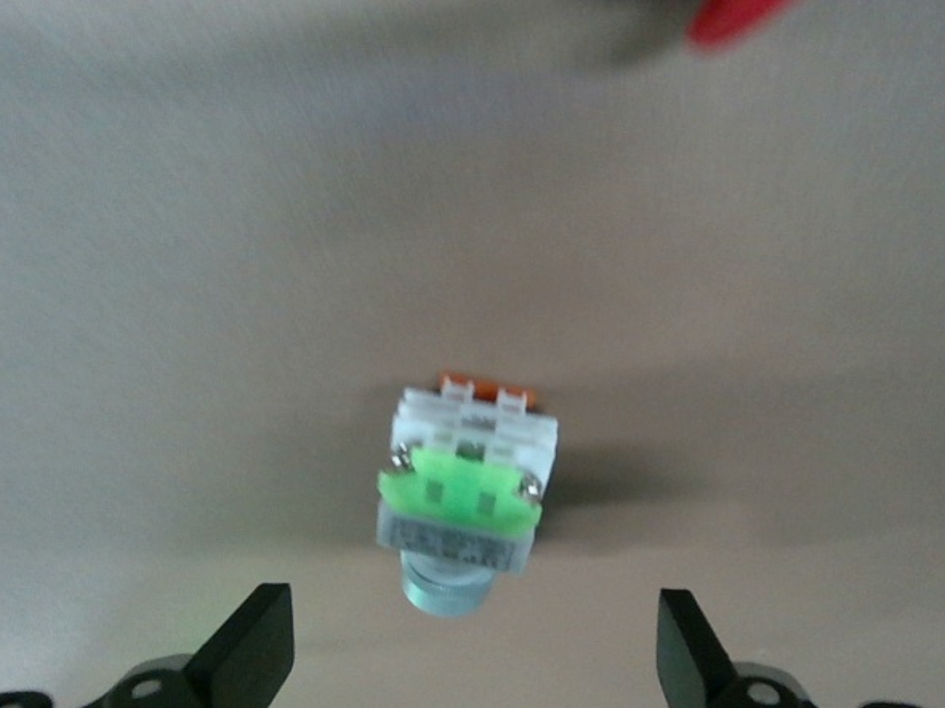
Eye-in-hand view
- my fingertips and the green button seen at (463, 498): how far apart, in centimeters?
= 4.8
